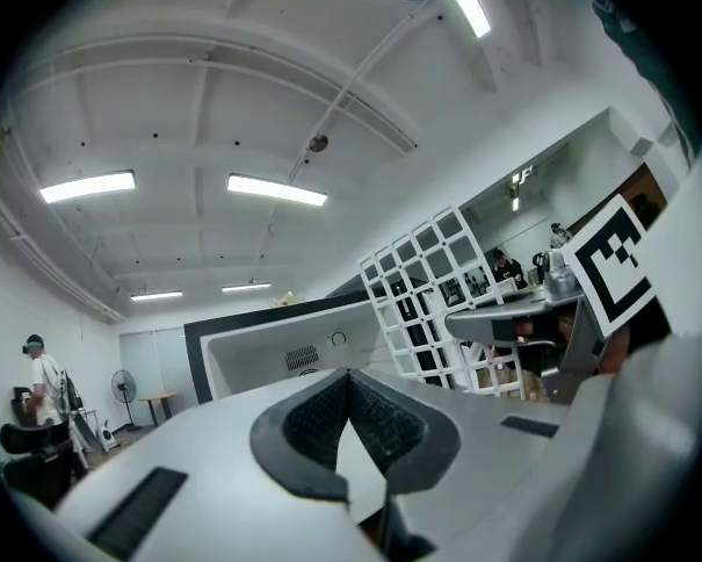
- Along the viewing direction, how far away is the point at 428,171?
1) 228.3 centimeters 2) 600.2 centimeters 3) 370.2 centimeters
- 1
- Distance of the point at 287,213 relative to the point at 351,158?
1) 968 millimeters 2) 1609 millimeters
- 2
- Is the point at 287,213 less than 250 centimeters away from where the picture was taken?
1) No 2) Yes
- 1
